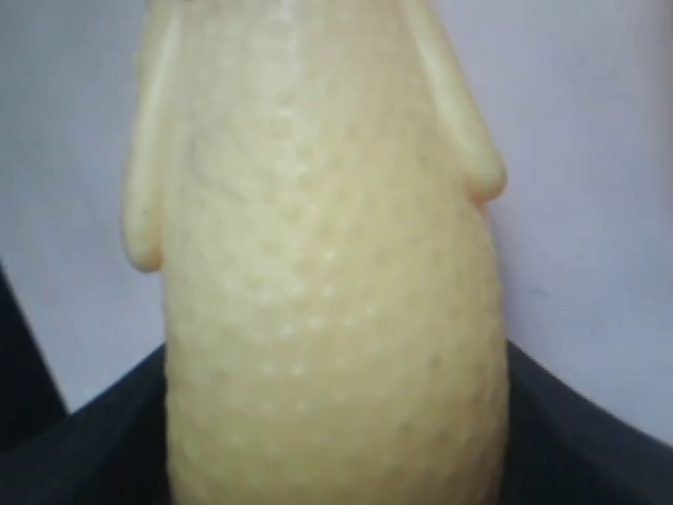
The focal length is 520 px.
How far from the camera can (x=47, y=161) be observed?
0.171 metres

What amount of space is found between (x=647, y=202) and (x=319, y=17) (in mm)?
112

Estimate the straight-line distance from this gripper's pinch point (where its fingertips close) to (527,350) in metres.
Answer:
0.065

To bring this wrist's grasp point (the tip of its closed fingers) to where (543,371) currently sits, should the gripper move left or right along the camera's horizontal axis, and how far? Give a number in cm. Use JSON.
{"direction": "right", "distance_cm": 3.9}

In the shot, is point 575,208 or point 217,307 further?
point 575,208

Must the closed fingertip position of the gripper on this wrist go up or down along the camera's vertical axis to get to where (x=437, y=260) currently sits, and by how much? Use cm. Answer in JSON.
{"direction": "up", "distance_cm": 2.8}

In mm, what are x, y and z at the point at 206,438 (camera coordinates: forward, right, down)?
(70, -17, 28)

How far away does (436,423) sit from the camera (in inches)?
2.71

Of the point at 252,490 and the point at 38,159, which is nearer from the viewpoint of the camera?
the point at 252,490

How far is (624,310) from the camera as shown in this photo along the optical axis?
146 mm

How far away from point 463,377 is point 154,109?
63 millimetres

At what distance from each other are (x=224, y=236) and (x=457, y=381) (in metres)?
0.038

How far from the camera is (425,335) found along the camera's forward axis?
2.73 inches

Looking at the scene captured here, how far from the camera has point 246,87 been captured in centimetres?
7.3

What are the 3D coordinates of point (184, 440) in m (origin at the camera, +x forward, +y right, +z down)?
(0.074, -0.021, 0.030)

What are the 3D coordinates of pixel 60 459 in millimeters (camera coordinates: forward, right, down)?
(70, -37, 31)

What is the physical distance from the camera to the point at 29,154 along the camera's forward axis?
0.171 metres

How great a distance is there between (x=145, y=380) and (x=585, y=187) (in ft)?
0.393

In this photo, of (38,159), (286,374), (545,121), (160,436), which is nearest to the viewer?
(286,374)

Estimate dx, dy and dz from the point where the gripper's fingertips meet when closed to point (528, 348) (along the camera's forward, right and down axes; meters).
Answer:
(0.032, 0.057, 0.003)

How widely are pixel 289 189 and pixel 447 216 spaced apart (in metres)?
0.024

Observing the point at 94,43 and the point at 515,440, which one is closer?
the point at 515,440

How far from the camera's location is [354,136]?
0.231 ft

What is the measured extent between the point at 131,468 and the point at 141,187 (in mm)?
42

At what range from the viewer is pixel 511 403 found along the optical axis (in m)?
0.088

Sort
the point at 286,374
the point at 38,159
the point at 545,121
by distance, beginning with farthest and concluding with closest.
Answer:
the point at 38,159 → the point at 545,121 → the point at 286,374

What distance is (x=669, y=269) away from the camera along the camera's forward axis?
14.2 cm
